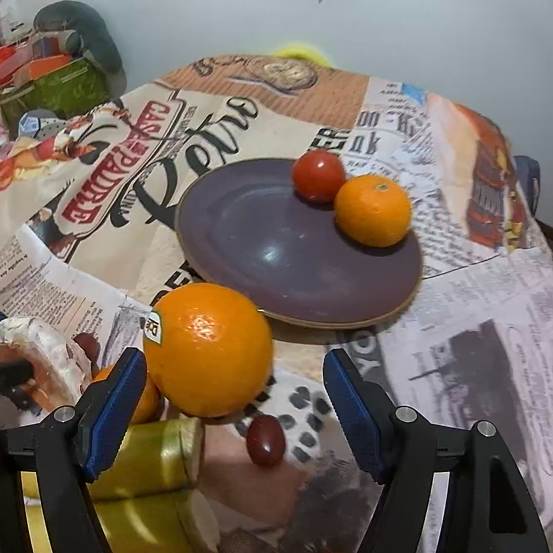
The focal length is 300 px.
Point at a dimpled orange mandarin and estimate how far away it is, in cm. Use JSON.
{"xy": [210, 364], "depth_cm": 12.0}
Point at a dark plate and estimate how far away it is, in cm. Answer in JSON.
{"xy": [246, 232], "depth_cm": 23.2}
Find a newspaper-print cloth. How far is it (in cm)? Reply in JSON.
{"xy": [486, 340], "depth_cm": 16.2}
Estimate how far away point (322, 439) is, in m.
0.138
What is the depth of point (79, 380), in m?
0.146
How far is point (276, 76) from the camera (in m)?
0.426
